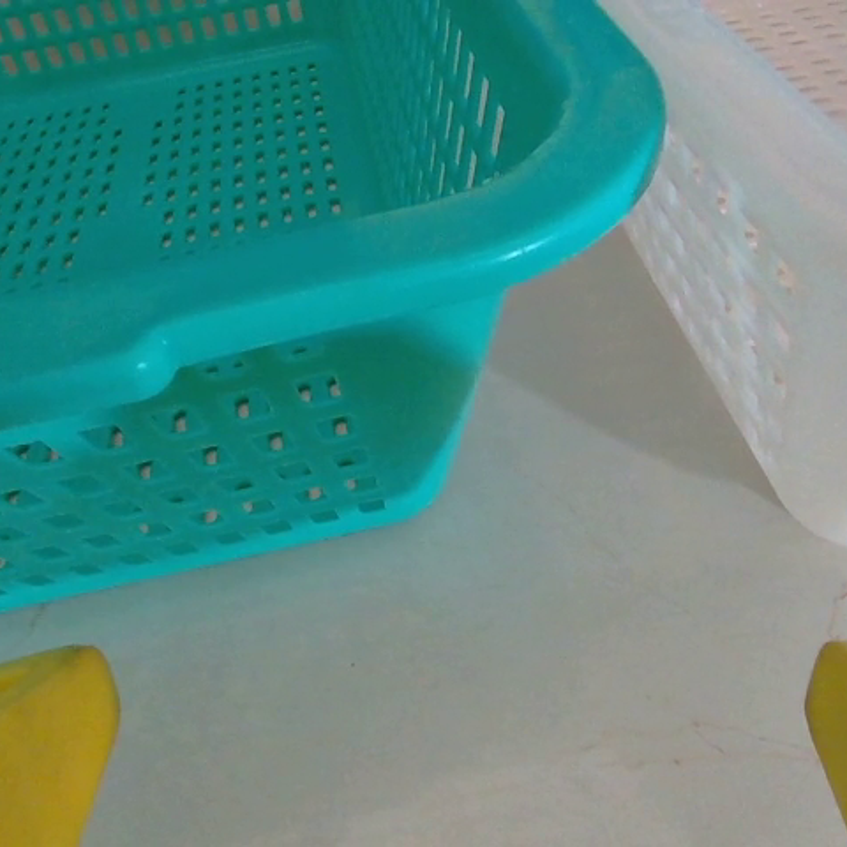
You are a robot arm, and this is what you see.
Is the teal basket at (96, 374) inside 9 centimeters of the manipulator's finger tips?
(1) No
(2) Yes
(2) Yes
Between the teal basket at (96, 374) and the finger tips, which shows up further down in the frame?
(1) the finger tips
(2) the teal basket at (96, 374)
(1) the finger tips
